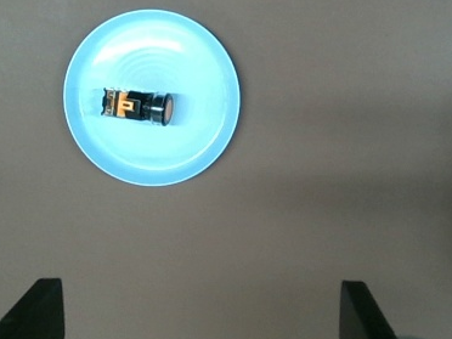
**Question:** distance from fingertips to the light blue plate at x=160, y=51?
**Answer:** 37.6 centimeters

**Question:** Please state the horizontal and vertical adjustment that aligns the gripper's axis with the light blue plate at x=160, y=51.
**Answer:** 6.5 centimeters to the left, 11.5 centimeters up

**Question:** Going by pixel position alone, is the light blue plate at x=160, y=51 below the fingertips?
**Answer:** no

